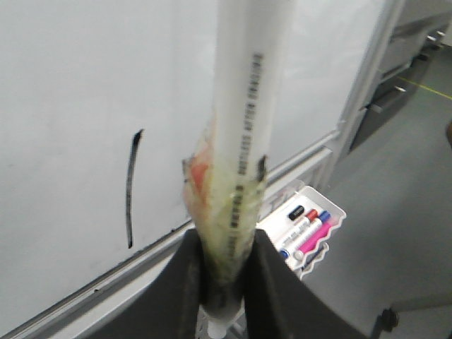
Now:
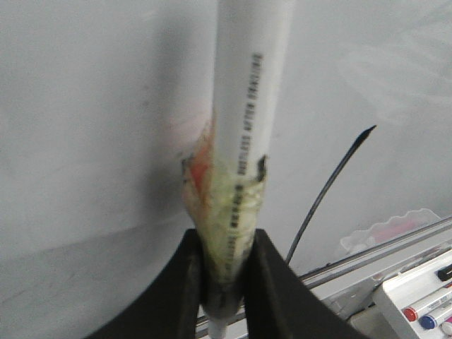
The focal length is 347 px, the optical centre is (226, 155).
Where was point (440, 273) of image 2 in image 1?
[290, 215]
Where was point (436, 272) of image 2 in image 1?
[288, 215]
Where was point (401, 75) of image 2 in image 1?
[143, 95]
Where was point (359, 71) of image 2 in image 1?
[105, 101]
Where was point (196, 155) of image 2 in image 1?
moved
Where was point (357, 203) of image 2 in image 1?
[168, 182]
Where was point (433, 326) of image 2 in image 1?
[287, 257]
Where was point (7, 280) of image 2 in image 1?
out of view
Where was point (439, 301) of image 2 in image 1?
[290, 237]
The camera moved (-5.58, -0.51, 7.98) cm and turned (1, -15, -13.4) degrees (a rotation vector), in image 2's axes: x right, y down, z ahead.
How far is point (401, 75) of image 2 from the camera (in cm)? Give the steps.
Match in image 1: (143, 95)
Lens distortion: small
Corrected for the turn = (143, 95) rotated by (-1, 15, 13.4) degrees = (250, 96)
Parallax in x = 250 - 401 = -151 px
Pixels from centre = 250 - 226 = 24 px
Depth = (focal length * move right - pixels from centre * move ahead) / parallax = (347 * (-5.58) - 24 * 7.98) / (-151) = (-1936.26 - 191.52) / (-151) = -2127.78 / (-151) = 14.1 cm
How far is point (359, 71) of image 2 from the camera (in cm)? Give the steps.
Match in image 1: (105, 101)
Lens distortion: small
Corrected for the turn = (105, 101) rotated by (-1, 15, 13.4) degrees = (214, 95)
Parallax in x = 214 - 359 = -145 px
Pixels from centre = 214 - 226 = -12 px
Depth = (focal length * move right - pixels from centre * move ahead) / parallax = (347 * (-5.58) - (-12) * 7.98) / (-145) = (-1936.26 - (-95.76)) / (-145) = -1840.5 / (-145) = 12.7 cm
